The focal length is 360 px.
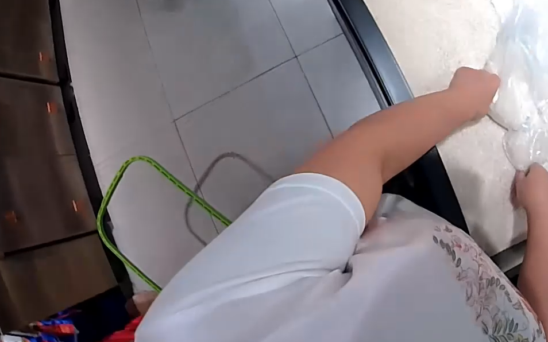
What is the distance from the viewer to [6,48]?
3.940 ft

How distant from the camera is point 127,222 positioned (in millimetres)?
1640

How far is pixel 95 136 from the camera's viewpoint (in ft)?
5.364

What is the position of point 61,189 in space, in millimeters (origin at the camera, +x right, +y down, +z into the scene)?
(-963, 118, 1414)

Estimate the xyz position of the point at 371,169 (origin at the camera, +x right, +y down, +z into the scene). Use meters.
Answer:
(0.086, 0.000, 0.307)

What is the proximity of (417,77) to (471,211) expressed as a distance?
0.247 meters

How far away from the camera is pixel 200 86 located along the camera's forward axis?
54.77 inches

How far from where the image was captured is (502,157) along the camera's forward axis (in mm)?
511

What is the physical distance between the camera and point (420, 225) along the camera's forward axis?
0.252 m

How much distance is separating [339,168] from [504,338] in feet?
0.663

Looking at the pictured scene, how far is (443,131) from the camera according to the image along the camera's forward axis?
1.245 feet

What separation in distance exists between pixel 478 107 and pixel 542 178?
0.571 ft

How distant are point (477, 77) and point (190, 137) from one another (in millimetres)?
1194

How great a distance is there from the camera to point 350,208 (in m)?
0.255

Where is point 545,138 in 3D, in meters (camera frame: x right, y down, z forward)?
(0.435, -0.034, 0.446)

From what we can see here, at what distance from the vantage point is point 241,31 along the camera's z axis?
4.366 feet

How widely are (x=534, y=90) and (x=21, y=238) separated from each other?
158.4cm
